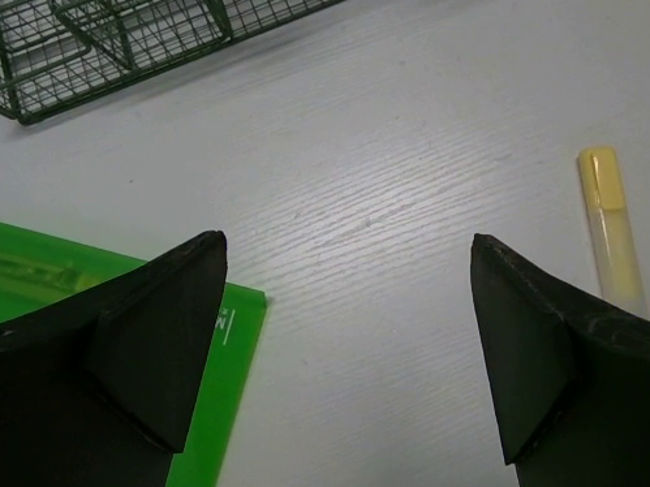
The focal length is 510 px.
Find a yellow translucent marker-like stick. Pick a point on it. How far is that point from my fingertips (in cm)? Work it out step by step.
Where the fingertips would meet: at (345, 245), depth: about 14.9 cm
Yellow translucent marker-like stick: at (612, 240), depth: about 31.9 cm
Ahead = object depth - fingertip depth = 31.9 - 14.9 = 17.0 cm
Right of the fingertips: about 16.1 cm
Down from the fingertips: about 1.6 cm
Straight-line distance = sqrt(ahead^2 + right^2 + down^2) = sqrt(17.0^2 + 16.1^2 + 1.6^2) = 23.5 cm
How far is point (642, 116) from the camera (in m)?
0.351
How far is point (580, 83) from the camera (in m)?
0.361
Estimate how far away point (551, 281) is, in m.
0.102
